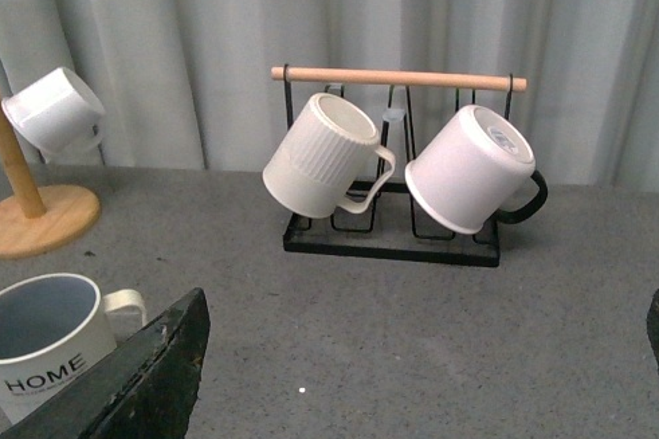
how much further forward from the fingertips to the cup @ column 38, row 359
(in mm) Roughly is fine.
149
What left-right shift would put the TCP in line with the cup @ column 38, row 359, in mm? Roughly is fine.
left 214
up or down in the picture so the gripper points at the cup @ column 38, row 359
down
